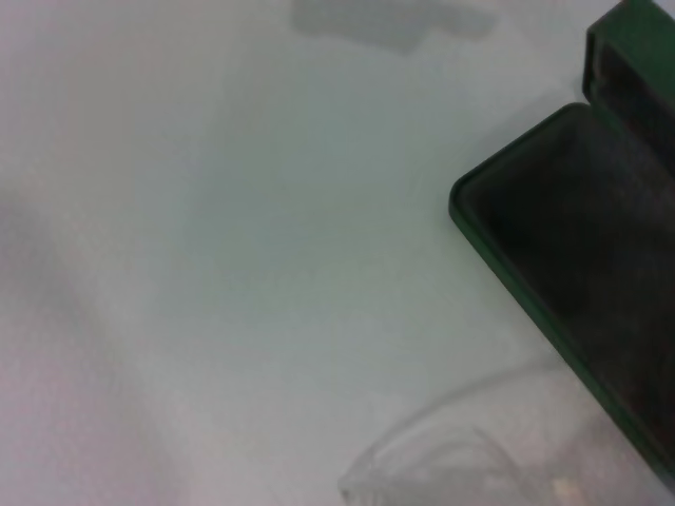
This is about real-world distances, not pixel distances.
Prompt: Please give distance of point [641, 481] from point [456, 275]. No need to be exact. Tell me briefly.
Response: They're about 9cm apart.

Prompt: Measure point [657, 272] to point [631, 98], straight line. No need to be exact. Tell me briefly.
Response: That's roughly 7cm.

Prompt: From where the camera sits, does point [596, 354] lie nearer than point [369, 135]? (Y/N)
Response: Y.

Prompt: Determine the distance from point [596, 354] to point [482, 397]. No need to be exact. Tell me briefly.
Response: Around 4cm, point to point.

